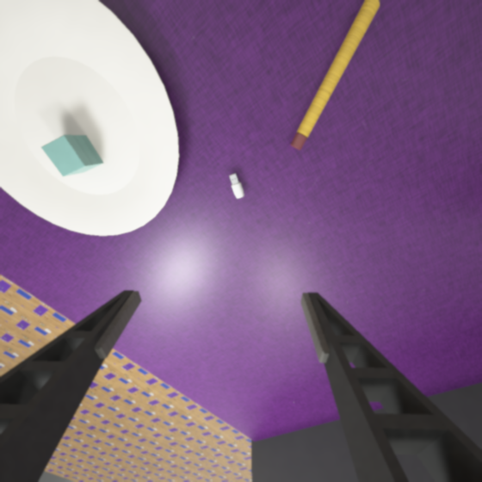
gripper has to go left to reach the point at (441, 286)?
no
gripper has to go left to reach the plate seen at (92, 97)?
yes
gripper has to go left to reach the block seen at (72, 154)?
yes
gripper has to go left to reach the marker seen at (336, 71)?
no
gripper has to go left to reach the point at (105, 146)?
yes
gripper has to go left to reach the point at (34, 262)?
yes
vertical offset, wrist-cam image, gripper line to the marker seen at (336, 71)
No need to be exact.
up: 11 cm
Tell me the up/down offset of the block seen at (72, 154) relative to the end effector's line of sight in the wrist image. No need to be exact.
up: 4 cm
